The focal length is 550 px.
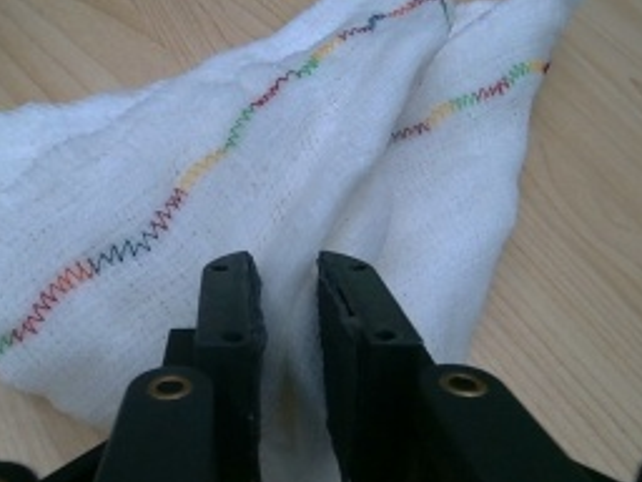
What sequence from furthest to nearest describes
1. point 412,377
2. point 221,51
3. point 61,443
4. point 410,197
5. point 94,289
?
point 221,51 → point 410,197 → point 61,443 → point 94,289 → point 412,377

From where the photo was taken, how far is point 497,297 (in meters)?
0.166

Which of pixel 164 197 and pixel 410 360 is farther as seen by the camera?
pixel 164 197

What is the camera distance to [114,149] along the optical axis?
108 millimetres

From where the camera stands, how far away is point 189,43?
7.47 inches

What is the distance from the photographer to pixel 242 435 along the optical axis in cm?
6.9

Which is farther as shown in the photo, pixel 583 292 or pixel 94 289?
pixel 583 292

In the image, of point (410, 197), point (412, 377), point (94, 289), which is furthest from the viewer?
point (410, 197)

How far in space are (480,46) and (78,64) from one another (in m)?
0.131

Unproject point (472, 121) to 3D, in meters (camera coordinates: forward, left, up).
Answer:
(0.176, -0.045, 0.036)

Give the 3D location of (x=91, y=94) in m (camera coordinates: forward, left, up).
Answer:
(0.168, 0.074, 0.048)

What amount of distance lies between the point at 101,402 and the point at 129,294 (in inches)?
0.79

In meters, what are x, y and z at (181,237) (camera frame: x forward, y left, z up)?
(0.100, 0.026, 0.001)

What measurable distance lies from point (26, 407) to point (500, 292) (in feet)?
0.432

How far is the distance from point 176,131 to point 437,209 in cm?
7.5

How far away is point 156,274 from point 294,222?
29mm

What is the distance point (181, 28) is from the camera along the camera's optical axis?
0.633ft

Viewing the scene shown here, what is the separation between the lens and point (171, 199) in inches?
4.13

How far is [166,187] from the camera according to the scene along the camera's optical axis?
0.107m

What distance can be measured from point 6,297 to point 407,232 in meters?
0.097

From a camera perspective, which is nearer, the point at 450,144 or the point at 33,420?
the point at 33,420

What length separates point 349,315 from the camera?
3.15 inches

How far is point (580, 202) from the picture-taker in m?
0.194
